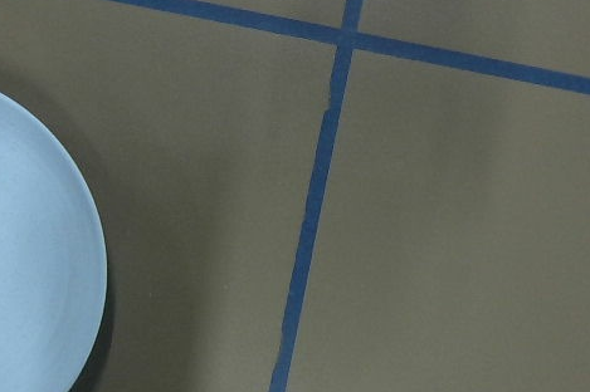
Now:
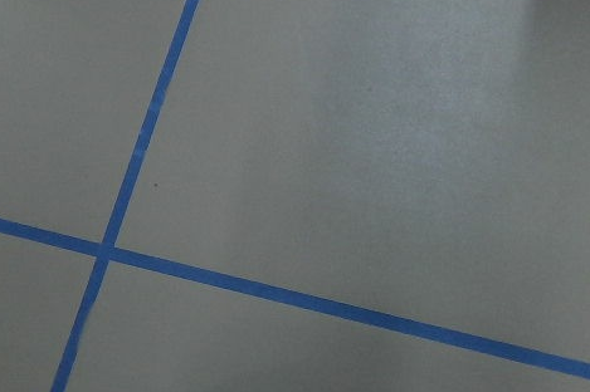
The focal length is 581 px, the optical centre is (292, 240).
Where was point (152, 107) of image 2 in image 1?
out of view
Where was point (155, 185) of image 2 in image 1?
out of view
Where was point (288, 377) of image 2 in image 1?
out of view
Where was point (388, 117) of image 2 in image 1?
out of view
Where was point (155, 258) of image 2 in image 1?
out of view
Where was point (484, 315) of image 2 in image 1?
out of view
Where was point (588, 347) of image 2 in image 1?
out of view
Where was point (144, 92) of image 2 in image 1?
out of view
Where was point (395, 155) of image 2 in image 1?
out of view
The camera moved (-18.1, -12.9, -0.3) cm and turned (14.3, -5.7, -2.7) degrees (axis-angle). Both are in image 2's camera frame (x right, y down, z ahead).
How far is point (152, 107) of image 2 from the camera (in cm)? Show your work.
Same point in image 1: out of view, so can't triangulate
Estimated depth ≈ 45.0 cm
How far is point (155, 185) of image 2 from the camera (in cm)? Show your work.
Same point in image 1: out of view, so can't triangulate
Estimated depth ≈ 43.5 cm
